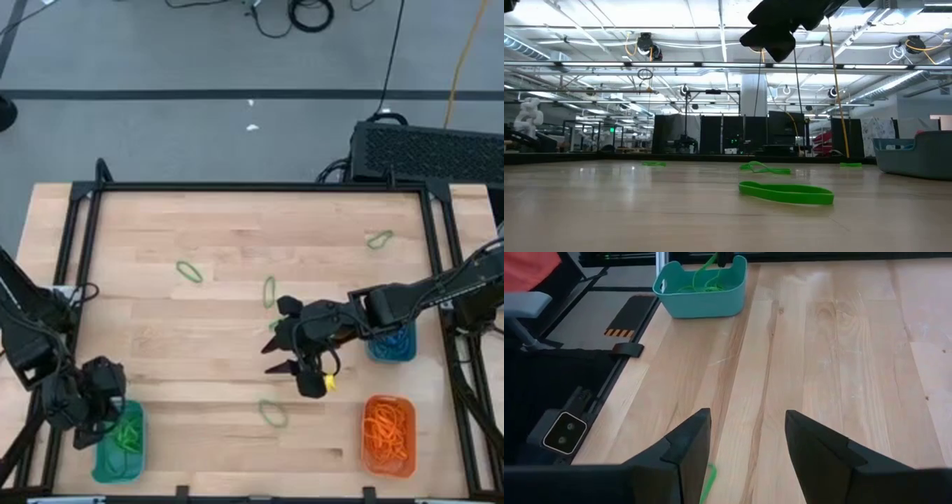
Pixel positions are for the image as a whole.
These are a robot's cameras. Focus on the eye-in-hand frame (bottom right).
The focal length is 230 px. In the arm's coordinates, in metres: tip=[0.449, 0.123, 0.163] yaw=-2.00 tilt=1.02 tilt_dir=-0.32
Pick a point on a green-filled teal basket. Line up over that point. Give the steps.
Green-filled teal basket: at (700, 294)
Going straight down, the gripper lands at: (767, 488)
Offset right in the picture ≈ -0.071 m
Offset up in the picture ≈ 0.264 m
Picture right, in the arm's axes = (cos(yaw), sin(yaw)) = (cos(-2.00), sin(-2.00)) = (-0.416, -0.909)
Picture up, in the arm's axes = (-sin(yaw), cos(yaw)) = (0.909, -0.416)
Move = offset right × picture right + offset up × picture up = -0.071 × (-0.416, -0.909) + 0.264 × (0.909, -0.416) = (0.270, -0.045) m
Goal = tip + move = (0.449, 0.123) + (0.270, -0.045) = (0.719, 0.078) m
Distance to move = √(0.270² + (-0.045)²) = 0.274 m
Already lined up (within 0.02 m)? 0.274 ≥ 0.02, so no
